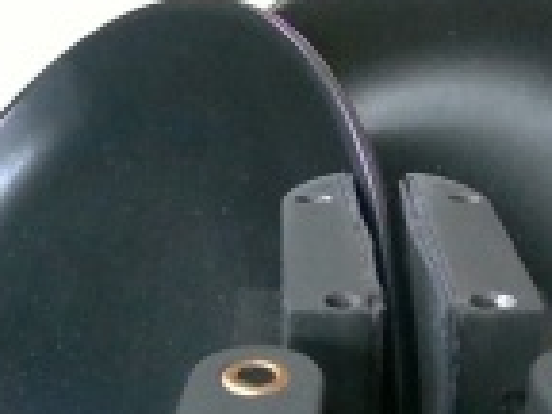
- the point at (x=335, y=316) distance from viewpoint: 7.7 centimetres.
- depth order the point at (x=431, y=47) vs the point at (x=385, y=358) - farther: The point at (x=431, y=47).
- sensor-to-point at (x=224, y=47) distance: 17.4 centimetres.
